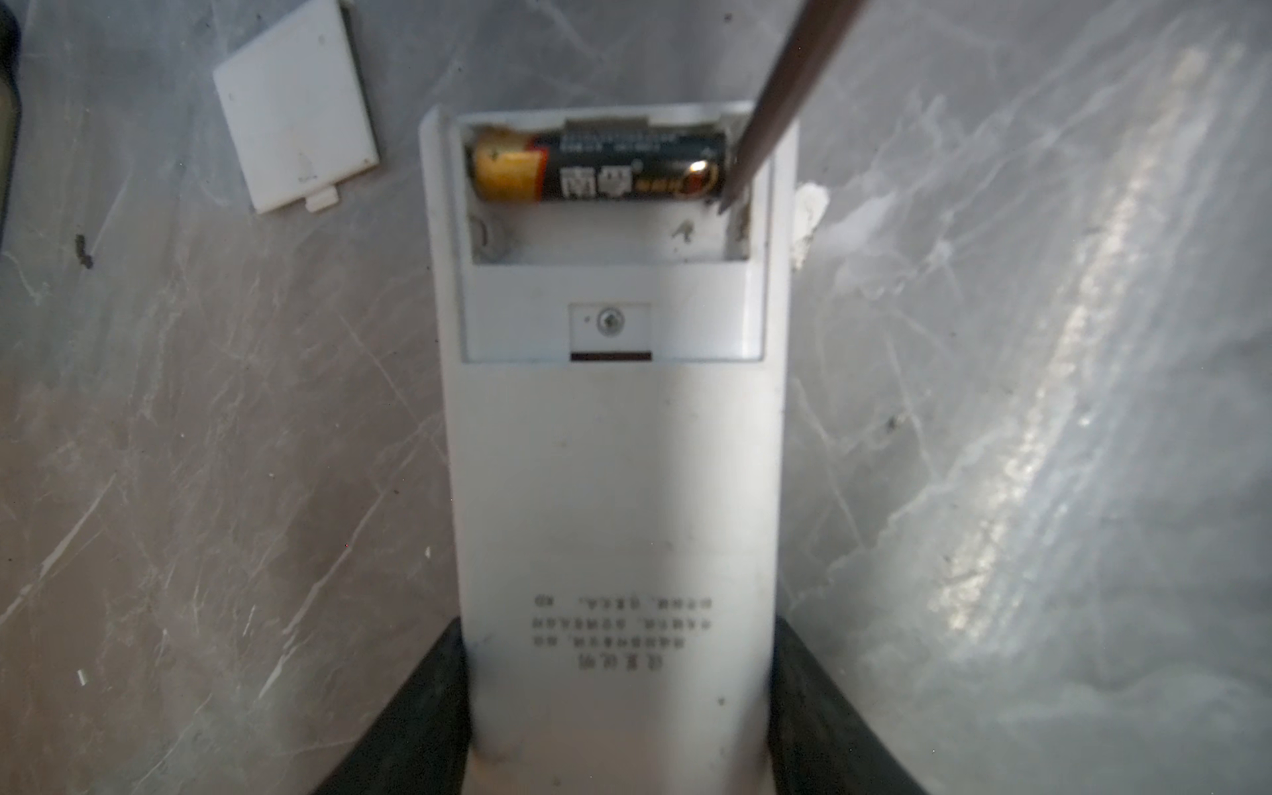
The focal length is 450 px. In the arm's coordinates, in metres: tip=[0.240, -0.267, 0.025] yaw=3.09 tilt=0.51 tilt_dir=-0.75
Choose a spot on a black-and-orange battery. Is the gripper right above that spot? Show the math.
Black-and-orange battery: pixel (585, 163)
Going straight down, the gripper lands at: (616, 647)
Gap right in the image ≈ 0.001 m
Gap up in the image ≈ 0.087 m
Image right, in the arm's axes = (cos(yaw), sin(yaw)) = (cos(3.09), sin(3.09)) = (-0.999, 0.052)
Image up, in the arm's axes = (-sin(yaw), cos(yaw)) = (-0.052, -0.999)
Move = gap right · image right + gap up · image up = 0.001 · (-0.999, 0.052) + 0.087 · (-0.052, -0.999) = (-0.006, -0.087) m
Goal = tip + move = (0.240, -0.267) + (-0.006, -0.087) = (0.234, -0.354) m
Length of the move = √((-0.006)² + (-0.087)²) = 0.087 m
Lined up (within 0.02 m)? 0.087 ≥ 0.02, so no
